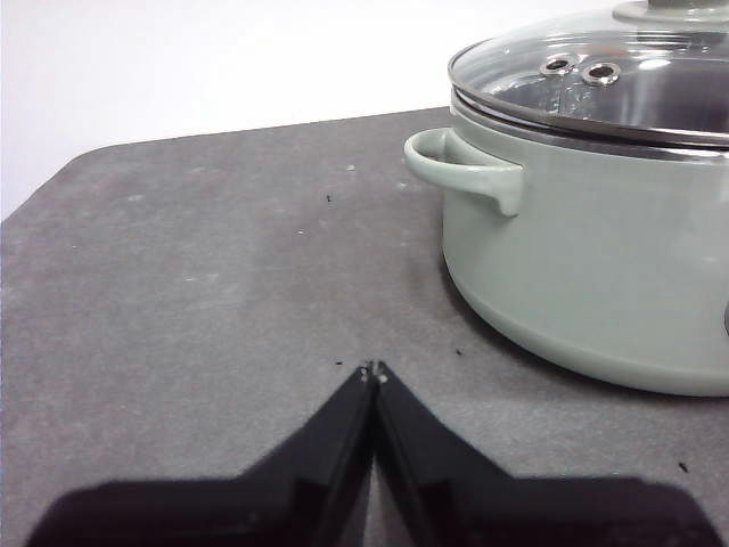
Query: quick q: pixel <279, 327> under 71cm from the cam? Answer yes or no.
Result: yes
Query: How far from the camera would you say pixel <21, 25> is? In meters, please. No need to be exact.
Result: 0.63m
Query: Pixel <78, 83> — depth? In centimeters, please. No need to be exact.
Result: 68cm
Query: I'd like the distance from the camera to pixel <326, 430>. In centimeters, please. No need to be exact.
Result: 9cm
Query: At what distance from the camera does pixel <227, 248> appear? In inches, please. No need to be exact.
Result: 18in
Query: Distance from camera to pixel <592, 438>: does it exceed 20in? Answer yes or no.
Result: no
